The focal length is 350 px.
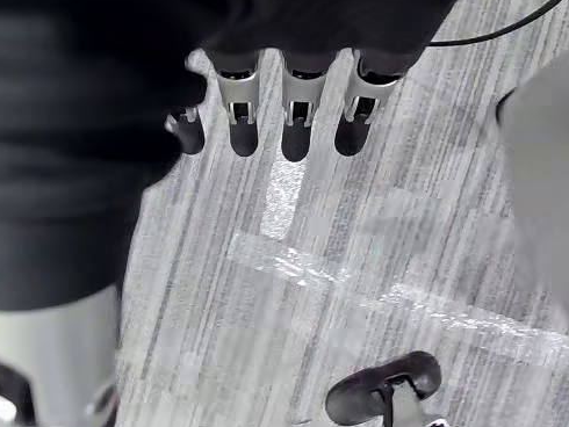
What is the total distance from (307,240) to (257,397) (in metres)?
0.29

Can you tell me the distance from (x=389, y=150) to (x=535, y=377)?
1.364 feet

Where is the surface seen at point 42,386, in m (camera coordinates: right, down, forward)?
(-0.042, 0.030, 0.056)

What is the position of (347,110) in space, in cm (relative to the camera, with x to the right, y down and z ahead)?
(2.7, -4.4, 15.3)

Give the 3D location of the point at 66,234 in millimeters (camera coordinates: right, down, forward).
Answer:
(-34, 3, 52)

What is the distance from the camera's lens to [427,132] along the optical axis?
0.59m

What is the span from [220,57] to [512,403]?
0.69 metres

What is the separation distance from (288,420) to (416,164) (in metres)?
0.48

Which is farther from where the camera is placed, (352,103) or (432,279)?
(432,279)

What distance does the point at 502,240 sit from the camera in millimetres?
578

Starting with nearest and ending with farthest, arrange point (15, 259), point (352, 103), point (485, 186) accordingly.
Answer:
1. point (15, 259)
2. point (352, 103)
3. point (485, 186)

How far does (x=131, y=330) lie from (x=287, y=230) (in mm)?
368

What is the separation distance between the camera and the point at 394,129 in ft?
1.96

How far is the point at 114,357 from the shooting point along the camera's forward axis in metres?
0.07

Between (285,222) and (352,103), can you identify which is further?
(285,222)

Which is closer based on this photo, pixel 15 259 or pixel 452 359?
pixel 15 259

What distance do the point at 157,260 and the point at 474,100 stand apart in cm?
60.5

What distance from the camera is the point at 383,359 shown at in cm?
59.6

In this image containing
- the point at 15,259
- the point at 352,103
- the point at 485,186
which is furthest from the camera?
the point at 485,186

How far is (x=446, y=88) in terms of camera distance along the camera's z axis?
0.59m

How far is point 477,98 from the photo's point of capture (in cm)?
58.1

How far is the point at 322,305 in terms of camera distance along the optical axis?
0.61m

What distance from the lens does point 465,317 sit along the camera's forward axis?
0.59 metres
